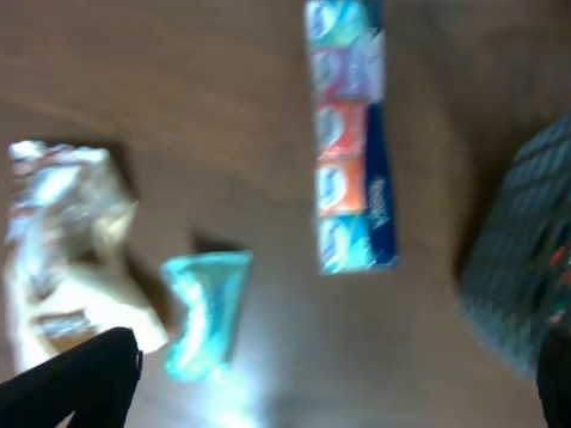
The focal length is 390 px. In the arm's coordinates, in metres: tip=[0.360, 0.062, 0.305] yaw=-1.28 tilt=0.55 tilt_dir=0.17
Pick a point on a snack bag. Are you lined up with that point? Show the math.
Snack bag: pixel (74, 295)
Going straight down, the gripper lands at: (297, 272)
Offset right in the image ≈ -0.200 m
Offset up in the image ≈ -0.020 m
Image right, in the arm's axes = (cos(yaw), sin(yaw)) = (cos(-1.28), sin(-1.28)) = (0.287, -0.958)
Image up, in the arm's axes = (-sin(yaw), cos(yaw)) = (0.958, 0.287)
Move = offset right · image right + offset up · image up = -0.200 · (0.287, -0.958) + (-0.020) · (0.958, 0.287) = (-0.077, 0.186) m
New position = tip + move = (0.360, 0.062) + (-0.077, 0.186) = (0.283, 0.248) m
Length of the move = √((-0.077)² + 0.186²) = 0.201 m
Lined up (within 0.02 m)? 0.201 ≥ 0.02, so no
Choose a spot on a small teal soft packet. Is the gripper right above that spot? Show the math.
Small teal soft packet: pixel (204, 277)
Going straight down, the gripper lands at: (297, 272)
Offset right in the image ≈ -0.087 m
Offset up in the image ≈ -0.004 m
Image right, in the arm's axes = (cos(yaw), sin(yaw)) = (cos(-1.28), sin(-1.28)) = (0.287, -0.958)
Image up, in the arm's axes = (-sin(yaw), cos(yaw)) = (0.958, 0.287)
Move = offset right · image right + offset up · image up = -0.087 · (0.287, -0.958) + (-0.004) · (0.958, 0.287) = (-0.029, 0.082) m
New position = tip + move = (0.360, 0.062) + (-0.029, 0.082) = (0.331, 0.144) m
Length of the move = √((-0.029)² + 0.082²) = 0.087 m
Lined up (within 0.02 m)? 0.087 ≥ 0.02, so no
